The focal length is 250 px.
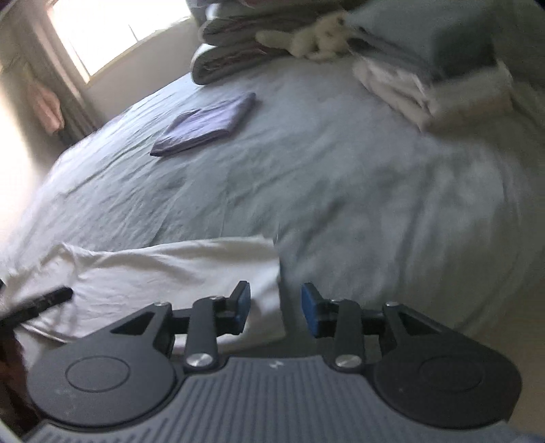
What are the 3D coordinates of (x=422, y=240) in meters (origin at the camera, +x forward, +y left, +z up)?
(0.163, -0.108, -0.011)

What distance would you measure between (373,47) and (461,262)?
0.951 ft

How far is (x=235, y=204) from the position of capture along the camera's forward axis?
26.5 cm

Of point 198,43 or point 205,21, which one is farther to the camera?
point 198,43

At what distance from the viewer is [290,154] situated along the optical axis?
0.961 ft

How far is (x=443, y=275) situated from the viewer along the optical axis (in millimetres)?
143

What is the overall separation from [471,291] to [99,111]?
318.5 centimetres

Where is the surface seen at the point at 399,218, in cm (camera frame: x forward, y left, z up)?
(18.2, -9.8, 0.5)

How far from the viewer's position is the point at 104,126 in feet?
4.653

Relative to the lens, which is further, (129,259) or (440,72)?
(129,259)

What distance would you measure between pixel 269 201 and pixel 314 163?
0.221ft

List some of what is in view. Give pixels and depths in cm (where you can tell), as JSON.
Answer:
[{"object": "garment", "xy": [164, 273], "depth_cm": 22.6}, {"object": "window", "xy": [112, 34]}]

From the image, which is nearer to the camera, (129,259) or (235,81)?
(129,259)

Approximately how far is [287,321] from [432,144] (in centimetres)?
22.7

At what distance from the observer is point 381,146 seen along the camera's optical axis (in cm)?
24.8

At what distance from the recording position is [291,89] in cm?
46.3

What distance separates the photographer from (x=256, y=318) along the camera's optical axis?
0.158 metres

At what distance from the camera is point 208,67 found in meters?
0.760
